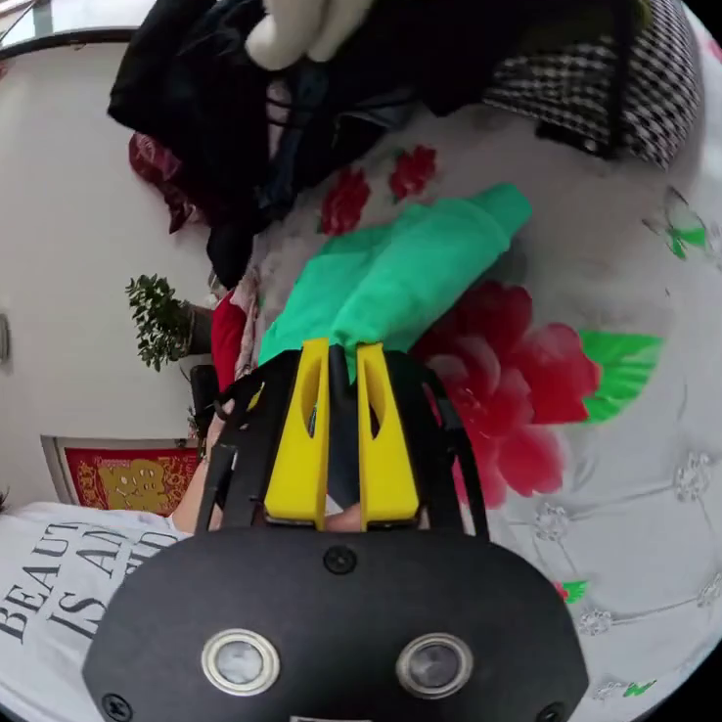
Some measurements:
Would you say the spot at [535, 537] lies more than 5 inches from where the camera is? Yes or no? Yes.
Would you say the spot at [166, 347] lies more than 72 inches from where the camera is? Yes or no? No.
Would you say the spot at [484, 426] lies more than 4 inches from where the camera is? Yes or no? Yes.
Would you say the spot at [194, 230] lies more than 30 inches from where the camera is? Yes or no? Yes.
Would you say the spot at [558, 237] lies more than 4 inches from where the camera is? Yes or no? Yes.
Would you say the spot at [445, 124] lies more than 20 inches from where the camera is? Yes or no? No.
